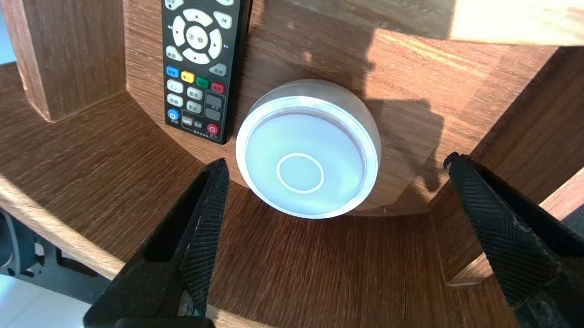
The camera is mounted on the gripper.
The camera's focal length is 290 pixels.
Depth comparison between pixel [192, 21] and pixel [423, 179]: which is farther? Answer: That's pixel [423, 179].
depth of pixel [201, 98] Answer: I'd estimate 204 mm.
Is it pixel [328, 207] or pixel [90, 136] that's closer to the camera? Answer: Pixel [328, 207], I think.
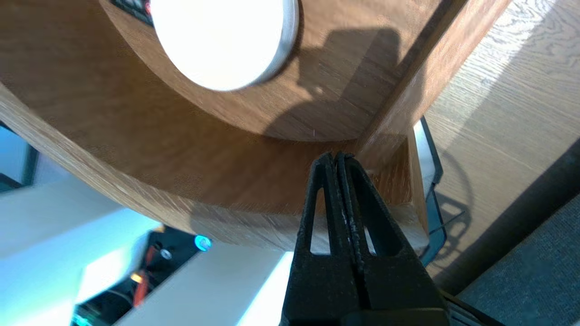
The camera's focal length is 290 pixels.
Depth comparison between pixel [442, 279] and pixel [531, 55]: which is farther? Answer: That's pixel [442, 279].
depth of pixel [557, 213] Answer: I'd estimate 517 mm.
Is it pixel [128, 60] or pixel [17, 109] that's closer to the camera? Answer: Pixel [17, 109], I think.
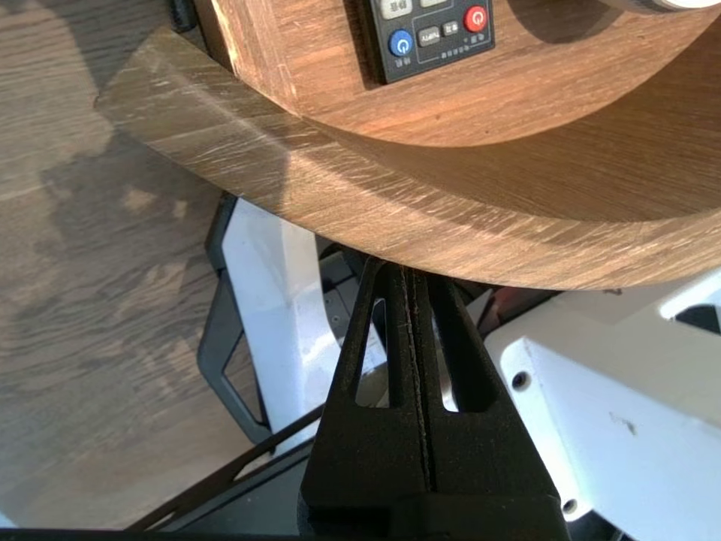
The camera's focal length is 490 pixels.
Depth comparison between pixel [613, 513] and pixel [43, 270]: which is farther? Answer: That's pixel [43, 270].
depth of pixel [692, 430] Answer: I'd estimate 175 mm.
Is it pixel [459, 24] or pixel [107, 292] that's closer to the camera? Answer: Pixel [459, 24], I think.
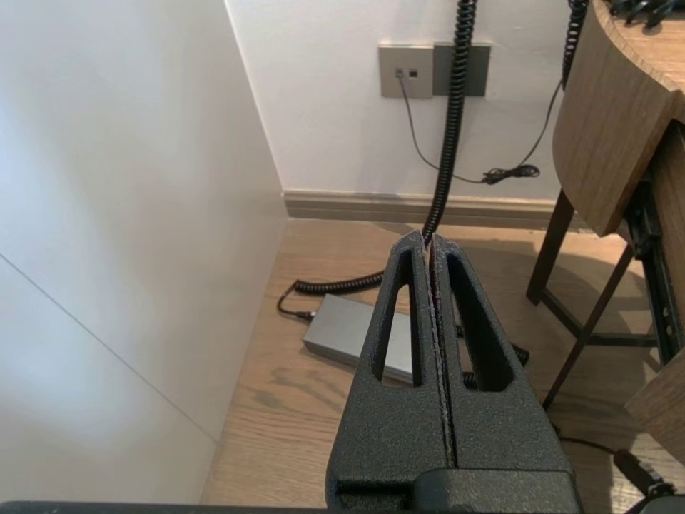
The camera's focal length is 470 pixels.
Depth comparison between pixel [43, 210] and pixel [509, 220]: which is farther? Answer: That's pixel [509, 220].
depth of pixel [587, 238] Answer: I'd estimate 939 mm.
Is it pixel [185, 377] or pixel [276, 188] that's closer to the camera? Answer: Pixel [185, 377], I think.
